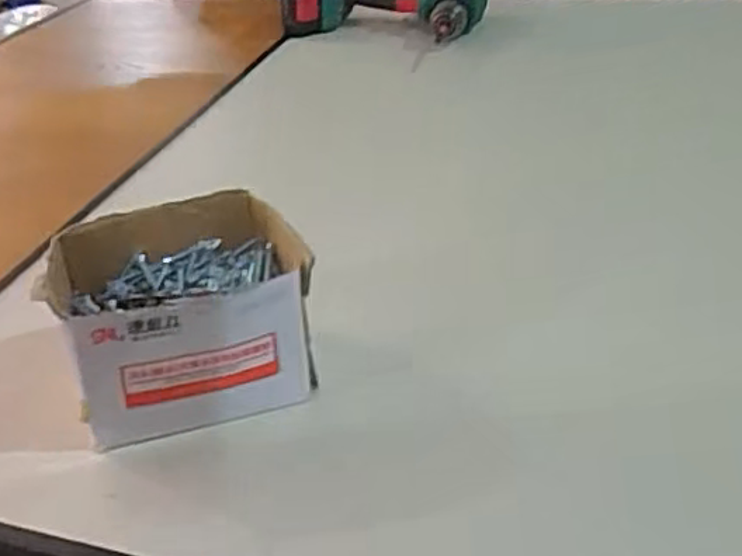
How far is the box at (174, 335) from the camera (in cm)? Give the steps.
Edges: (55, 317), (313, 256)
Physical size: about 13.8 cm
Apparent size = sqrt((313 - 55)^2 + (317 - 256)^2) = 265 px
Focal length: about 860 px
Distance from the camera = focal length * physical size / apparent size = 860 * 13.8 / 265 = 44.8 cm
